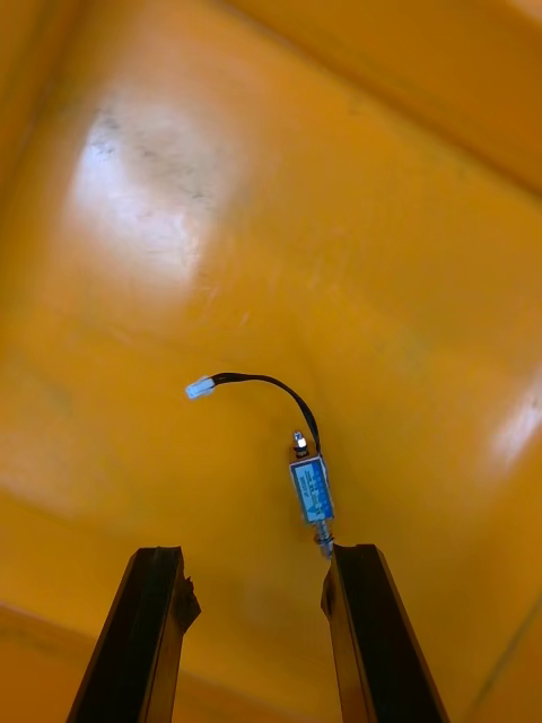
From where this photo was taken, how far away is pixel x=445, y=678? 220 mm
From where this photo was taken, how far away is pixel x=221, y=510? 197 mm
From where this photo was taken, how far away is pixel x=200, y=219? 178 mm
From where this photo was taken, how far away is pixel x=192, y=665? 207 mm
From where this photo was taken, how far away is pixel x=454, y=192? 185 mm
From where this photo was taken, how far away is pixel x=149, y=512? 194 mm
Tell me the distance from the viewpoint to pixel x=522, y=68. 133 mm
